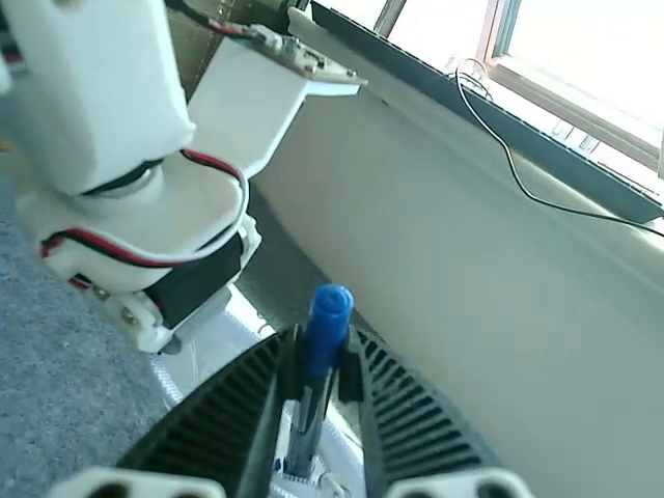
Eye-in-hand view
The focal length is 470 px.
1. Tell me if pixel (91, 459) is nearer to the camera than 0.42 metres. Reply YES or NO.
YES
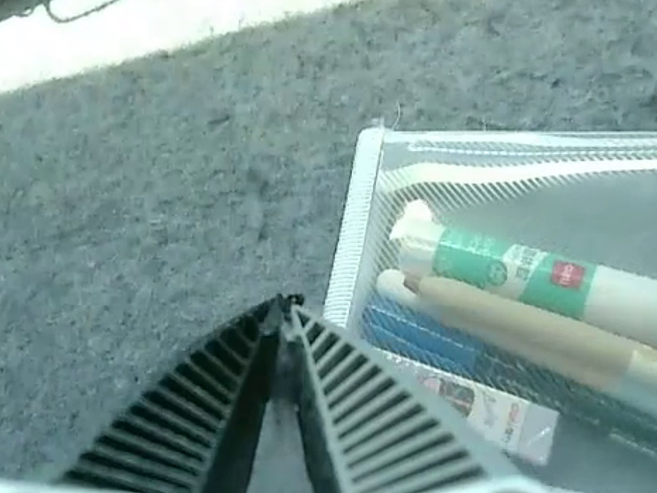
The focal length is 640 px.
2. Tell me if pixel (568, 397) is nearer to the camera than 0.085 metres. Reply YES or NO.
NO
